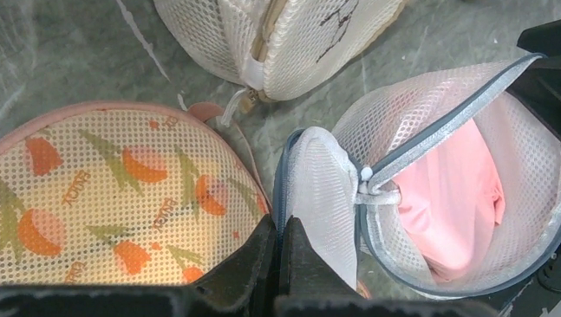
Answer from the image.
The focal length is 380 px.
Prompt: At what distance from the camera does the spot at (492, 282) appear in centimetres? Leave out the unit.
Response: 26.9

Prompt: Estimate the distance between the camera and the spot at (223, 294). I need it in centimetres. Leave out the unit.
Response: 7.2

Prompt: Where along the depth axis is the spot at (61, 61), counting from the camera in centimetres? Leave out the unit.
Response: 26.7

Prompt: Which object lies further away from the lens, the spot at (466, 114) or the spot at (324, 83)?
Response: spot at (324, 83)

